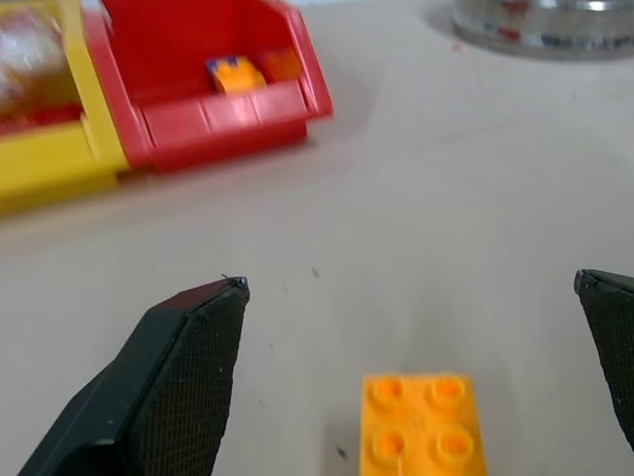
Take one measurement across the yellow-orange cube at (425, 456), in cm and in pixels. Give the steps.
Physical size ≈ 3.2 cm
Endpoints: (360, 456), (483, 456)
Size in pixels = 483 - 360 = 123 px
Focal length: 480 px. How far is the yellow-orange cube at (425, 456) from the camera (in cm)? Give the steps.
Distance from the camera = focal length · physical size / size in pixels = 480 · 3.2 / 123 = 12.5 cm
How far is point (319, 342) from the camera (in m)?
0.201
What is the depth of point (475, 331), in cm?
20.4
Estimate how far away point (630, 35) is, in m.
0.418
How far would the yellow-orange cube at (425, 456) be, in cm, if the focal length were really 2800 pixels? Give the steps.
Distance from the camera = focal length · physical size / size in pixels = 2800 · 3.2 / 123 = 72.8 cm
